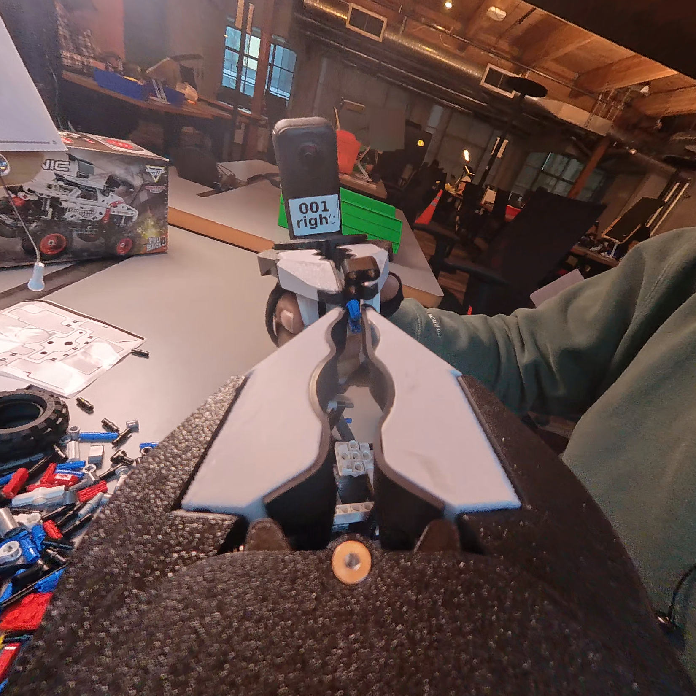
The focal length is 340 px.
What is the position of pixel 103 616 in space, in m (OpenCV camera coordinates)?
(-0.035, 0.039, 0.051)

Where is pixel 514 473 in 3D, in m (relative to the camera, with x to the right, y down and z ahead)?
(0.035, 0.026, 0.069)

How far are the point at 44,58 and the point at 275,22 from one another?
5.640 meters

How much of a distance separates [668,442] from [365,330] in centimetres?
27.3

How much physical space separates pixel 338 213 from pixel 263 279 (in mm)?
356

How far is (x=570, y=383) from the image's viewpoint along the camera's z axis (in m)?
0.381

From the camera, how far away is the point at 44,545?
0.203m

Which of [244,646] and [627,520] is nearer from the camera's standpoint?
[244,646]

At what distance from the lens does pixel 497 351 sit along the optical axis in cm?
39.8

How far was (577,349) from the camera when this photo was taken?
1.181 feet

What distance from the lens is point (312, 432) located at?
0.262 feet

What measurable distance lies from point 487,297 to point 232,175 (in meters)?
0.905

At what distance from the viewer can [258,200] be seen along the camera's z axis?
0.933 meters

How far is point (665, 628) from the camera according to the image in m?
0.208

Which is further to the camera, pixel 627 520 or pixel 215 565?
pixel 627 520

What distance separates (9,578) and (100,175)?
17.61 inches

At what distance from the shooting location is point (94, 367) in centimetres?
32.7

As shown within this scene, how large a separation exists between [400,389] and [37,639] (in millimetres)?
77

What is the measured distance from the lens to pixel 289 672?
0.138ft

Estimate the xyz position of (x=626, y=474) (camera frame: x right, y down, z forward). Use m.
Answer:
(0.225, 0.101, 0.265)
